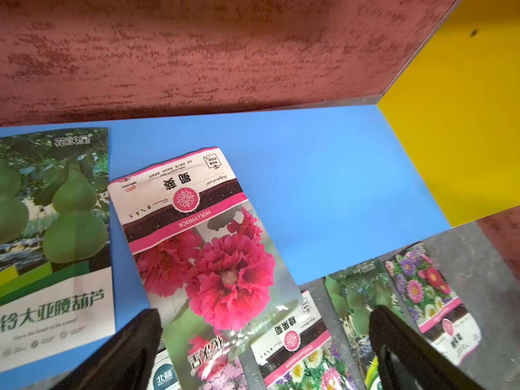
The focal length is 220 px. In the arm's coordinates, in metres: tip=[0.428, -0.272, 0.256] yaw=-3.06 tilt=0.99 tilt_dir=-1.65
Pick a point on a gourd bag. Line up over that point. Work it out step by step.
Gourd bag: pixel (32, 236)
Going straight down, the gripper lands at: (236, 319)
Gap right in the image ≈ -0.159 m
Gap up in the image ≈ 0.051 m
Image right, in the arm's axes = (cos(yaw), sin(yaw)) = (cos(-3.06), sin(-3.06)) = (-0.997, -0.082)
Image up, in the arm's axes = (-sin(yaw), cos(yaw)) = (0.082, -0.997)
Move = gap right × image right + gap up × image up = -0.159 × (-0.997, -0.082) + 0.051 × (0.082, -0.997) = (0.163, -0.038) m
Target = tip + move = (0.428, -0.272) + (0.163, -0.038) = (0.591, -0.310) m
Length of the move = √(0.163² + (-0.038)²) = 0.167 m
Lined up to begin with (within 0.02 m)? 0.167 ≥ 0.02, so no
